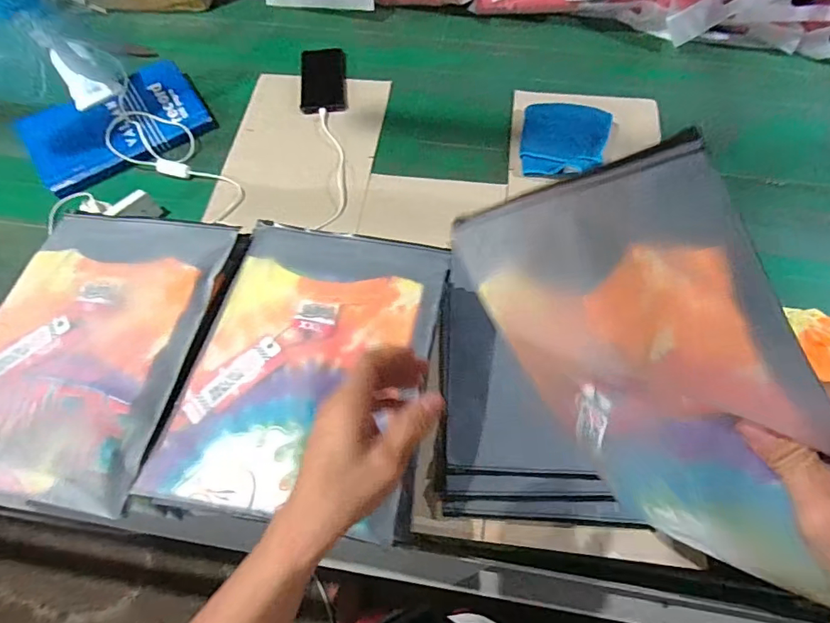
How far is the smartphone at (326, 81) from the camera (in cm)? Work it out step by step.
Edge pixels: (327, 48), (327, 113)
Real size across the line of sight: about 12.2 cm
Size in pixels = 113 - 48 = 65 px
Focal length: about 460 px
Distance from the camera = focal length * real size / size in pixels = 460 * 12.2 / 65 = 86.3 cm
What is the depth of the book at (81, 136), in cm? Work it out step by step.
Edge pixels: (33, 163), (197, 89)
Real size across the line of sight: about 32.2 cm
Size in pixels = sqrt((197 - 33)^2 + (163 - 89)^2) = 180 px
Distance from the camera = focal length * real size / size in pixels = 460 * 32.2 / 180 = 82.3 cm
